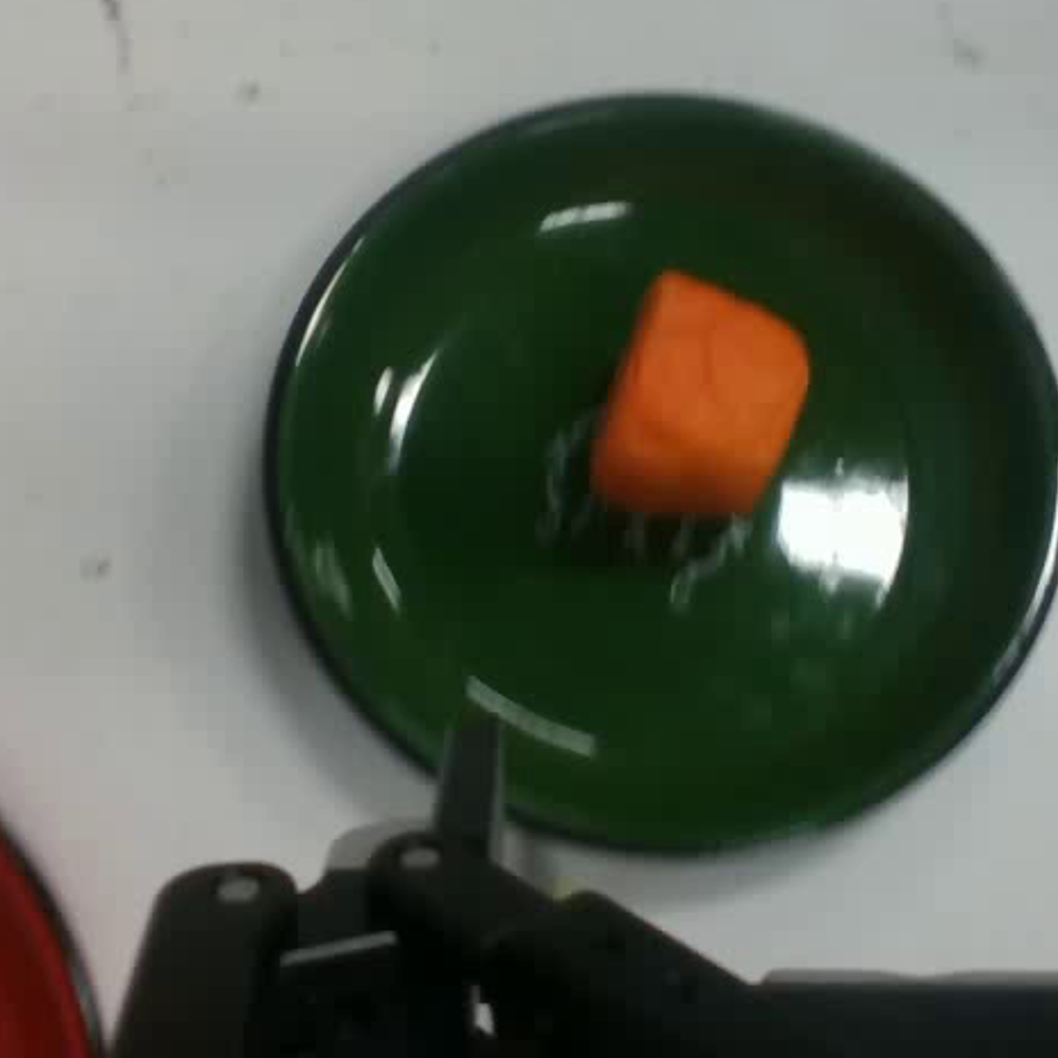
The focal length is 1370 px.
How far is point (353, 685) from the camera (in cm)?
36.1
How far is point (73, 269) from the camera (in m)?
0.415
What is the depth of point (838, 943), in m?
0.368
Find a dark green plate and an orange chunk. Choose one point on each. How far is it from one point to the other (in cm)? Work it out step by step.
Dark green plate: at (704, 683), depth ≈ 38.3 cm
Orange chunk: at (711, 387), depth ≈ 36.4 cm
Difference across the image ≈ 8.1 cm
Depth difference = 38.3 - 36.4 = 1.9 cm
Distance = sqrt(difference across the image^2 + depth difference^2) = sqrt(8.1^2 + 1.9^2) = 8.3 cm
